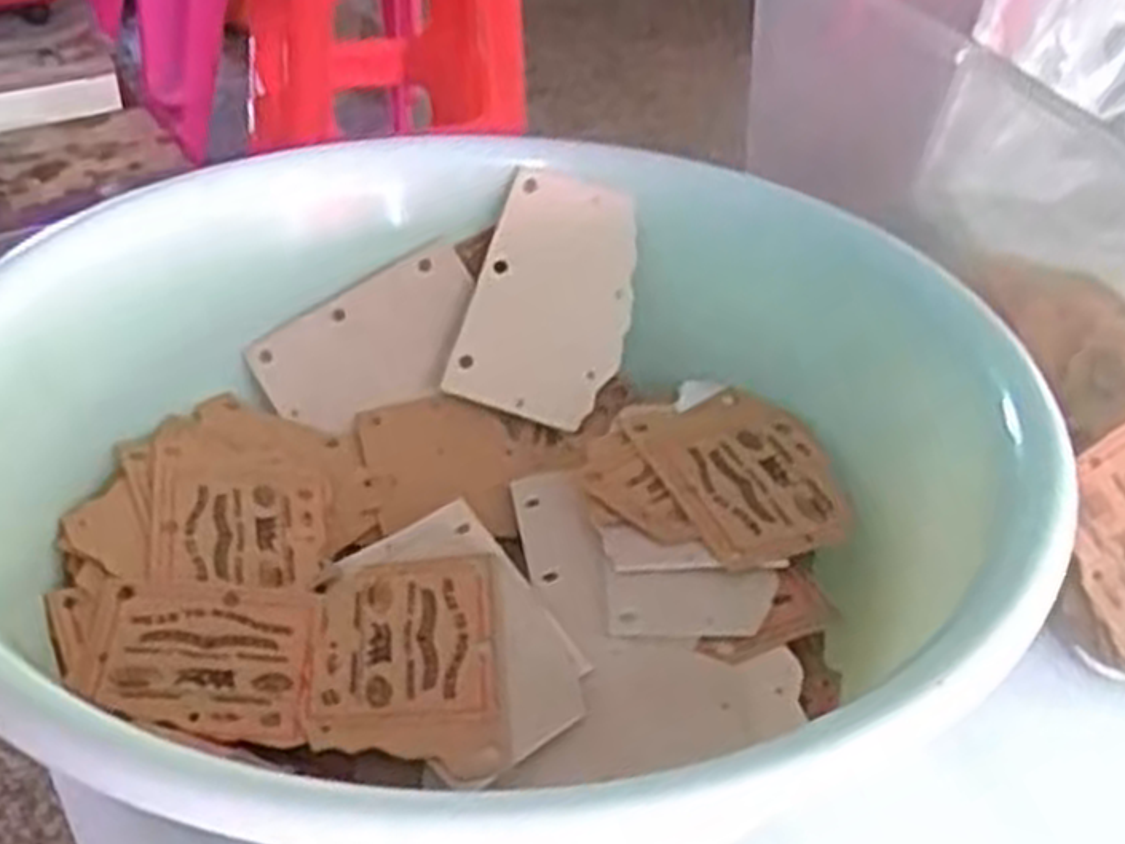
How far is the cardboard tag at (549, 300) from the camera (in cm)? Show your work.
Opposite edges: (594, 184), (515, 417)
Physical span ≈ 8.6 cm
Span in pixels = √((594 − 515)² + (417 − 184)²) = 246 px
Focal length ≈ 1250 px
Distance from the camera = focal length × physical span / span in pixels = 1250 × 8.6 / 246 = 43.7 cm
